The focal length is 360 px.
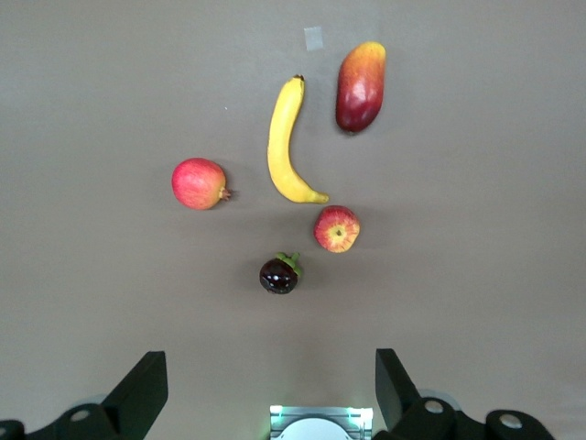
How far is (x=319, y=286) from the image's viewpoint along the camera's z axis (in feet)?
1.996

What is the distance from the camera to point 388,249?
0.585 metres

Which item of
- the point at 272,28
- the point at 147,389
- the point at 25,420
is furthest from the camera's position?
the point at 25,420

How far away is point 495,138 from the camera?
529mm

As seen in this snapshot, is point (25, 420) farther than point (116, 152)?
Yes

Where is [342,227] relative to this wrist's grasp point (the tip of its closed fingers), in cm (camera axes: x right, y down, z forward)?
(7.9, -5.7, 35.2)

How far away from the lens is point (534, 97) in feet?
1.679

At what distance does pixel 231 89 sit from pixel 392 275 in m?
0.393

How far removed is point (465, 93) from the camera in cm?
51.5

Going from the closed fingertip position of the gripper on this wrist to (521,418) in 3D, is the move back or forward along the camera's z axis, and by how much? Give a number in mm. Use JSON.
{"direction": "back", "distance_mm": 69}

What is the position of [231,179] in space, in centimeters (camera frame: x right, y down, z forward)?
(-10.3, -7.1, 56.8)

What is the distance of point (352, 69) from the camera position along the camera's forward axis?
471mm

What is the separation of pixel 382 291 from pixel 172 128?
1.417 feet

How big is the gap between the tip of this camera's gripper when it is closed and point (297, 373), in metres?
0.538

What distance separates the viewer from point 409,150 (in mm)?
541

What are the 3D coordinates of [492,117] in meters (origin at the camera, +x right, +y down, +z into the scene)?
(0.291, -0.157, 0.522)

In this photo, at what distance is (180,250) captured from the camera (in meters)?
0.604

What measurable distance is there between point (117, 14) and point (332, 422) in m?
0.774

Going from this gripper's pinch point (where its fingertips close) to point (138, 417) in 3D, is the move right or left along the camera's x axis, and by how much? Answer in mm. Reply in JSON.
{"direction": "left", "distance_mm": 45}

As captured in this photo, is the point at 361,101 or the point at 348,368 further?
the point at 348,368

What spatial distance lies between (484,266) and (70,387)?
0.803 m

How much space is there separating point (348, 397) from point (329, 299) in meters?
0.207

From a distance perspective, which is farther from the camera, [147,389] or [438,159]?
[438,159]

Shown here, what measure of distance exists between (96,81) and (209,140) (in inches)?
7.54

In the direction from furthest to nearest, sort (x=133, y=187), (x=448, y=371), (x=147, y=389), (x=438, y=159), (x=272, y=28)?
(x=448, y=371) → (x=133, y=187) → (x=438, y=159) → (x=272, y=28) → (x=147, y=389)

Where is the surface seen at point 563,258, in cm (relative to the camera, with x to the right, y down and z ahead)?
(43.6, 5.5, 57.2)

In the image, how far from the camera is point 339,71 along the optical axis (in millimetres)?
517
